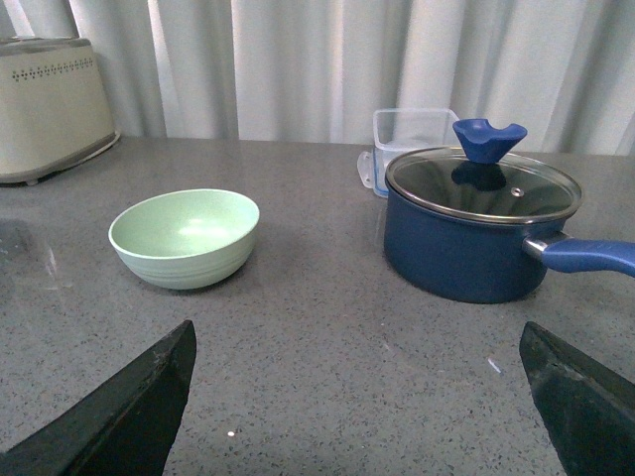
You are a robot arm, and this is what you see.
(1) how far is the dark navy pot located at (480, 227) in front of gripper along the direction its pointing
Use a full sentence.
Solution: Measured along the approach axis, the fingertips are short of the dark navy pot located at (480, 227) by 0.196 m.
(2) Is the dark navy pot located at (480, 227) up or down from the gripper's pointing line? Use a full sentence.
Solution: In the gripper frame, the vertical direction toward the dark navy pot located at (480, 227) is down.
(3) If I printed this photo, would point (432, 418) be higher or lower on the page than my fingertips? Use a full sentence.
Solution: In the photo, point (432, 418) appears lower than the fingertips.
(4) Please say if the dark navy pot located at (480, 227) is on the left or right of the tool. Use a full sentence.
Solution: Relative to the gripper, the dark navy pot located at (480, 227) is on the right.
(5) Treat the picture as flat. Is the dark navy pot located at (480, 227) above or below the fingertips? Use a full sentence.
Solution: In the picture, the dark navy pot located at (480, 227) is above the fingertips.
